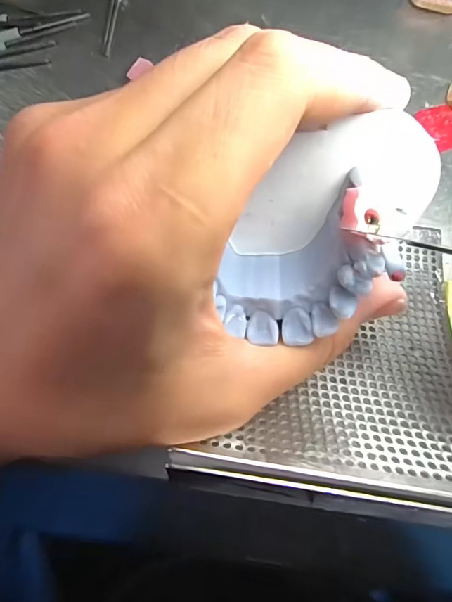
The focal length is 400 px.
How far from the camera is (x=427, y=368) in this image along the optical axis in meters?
0.154

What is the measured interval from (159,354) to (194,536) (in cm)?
24.5

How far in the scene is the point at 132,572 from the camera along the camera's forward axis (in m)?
0.273

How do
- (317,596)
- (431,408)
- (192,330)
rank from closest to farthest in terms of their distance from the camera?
(192,330) < (431,408) < (317,596)

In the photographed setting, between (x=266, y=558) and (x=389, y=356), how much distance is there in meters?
0.200

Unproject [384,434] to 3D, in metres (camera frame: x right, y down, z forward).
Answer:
(0.049, 0.041, 0.132)

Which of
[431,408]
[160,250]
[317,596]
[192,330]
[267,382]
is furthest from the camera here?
[317,596]

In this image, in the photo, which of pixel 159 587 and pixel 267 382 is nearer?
pixel 267 382

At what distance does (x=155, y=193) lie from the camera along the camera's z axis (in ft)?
0.225

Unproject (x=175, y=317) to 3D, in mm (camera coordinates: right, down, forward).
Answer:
(-11, 3, 88)

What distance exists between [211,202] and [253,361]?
0.180ft

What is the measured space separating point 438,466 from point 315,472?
3.8cm

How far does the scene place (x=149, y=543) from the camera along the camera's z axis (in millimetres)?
282

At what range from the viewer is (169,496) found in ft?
0.962

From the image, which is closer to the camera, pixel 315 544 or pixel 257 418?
pixel 257 418

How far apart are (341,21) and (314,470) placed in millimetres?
207

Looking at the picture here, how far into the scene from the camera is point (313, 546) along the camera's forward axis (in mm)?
283

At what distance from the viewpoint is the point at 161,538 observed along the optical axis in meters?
0.285

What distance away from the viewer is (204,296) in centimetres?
9.0

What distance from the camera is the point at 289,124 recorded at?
0.251 ft

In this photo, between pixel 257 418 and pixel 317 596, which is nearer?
pixel 257 418

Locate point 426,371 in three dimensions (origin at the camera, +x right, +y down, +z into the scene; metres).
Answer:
(0.072, 0.025, 0.152)

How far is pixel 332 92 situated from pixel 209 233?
0.040 metres
